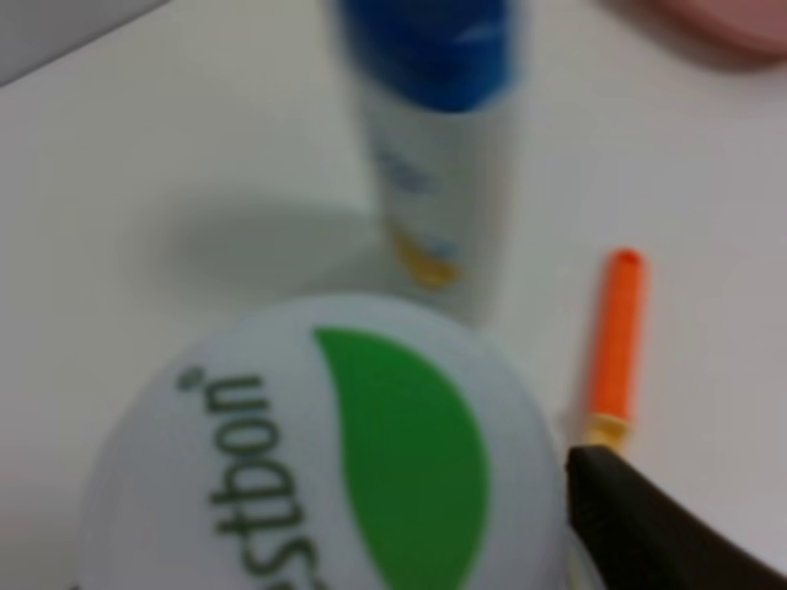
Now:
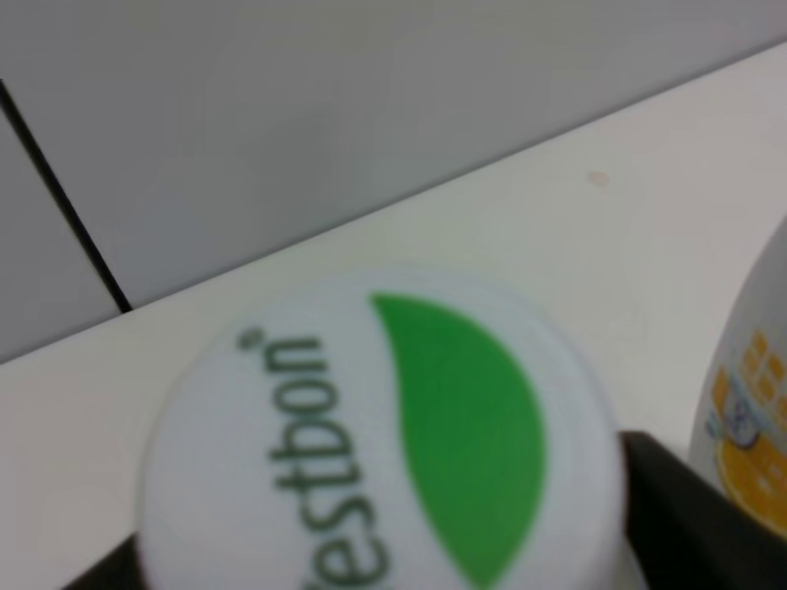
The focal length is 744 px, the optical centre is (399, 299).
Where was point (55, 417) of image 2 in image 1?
out of view
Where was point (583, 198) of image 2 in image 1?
out of view
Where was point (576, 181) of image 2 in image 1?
out of view
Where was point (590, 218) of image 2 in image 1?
out of view
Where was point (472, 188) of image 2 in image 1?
out of view
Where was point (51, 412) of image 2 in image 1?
out of view
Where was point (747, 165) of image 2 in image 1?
out of view
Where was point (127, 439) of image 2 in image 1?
out of view
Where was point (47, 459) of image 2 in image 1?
out of view
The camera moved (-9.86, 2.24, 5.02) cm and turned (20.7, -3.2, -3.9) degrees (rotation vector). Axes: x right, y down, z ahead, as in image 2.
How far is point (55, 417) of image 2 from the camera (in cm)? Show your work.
Match in image 1: out of view, so can't triangulate
Depth by eye ≈ 36.6 cm
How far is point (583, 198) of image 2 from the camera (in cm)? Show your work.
Match in image 1: out of view, so can't triangulate
Depth by eye ≈ 44.4 cm
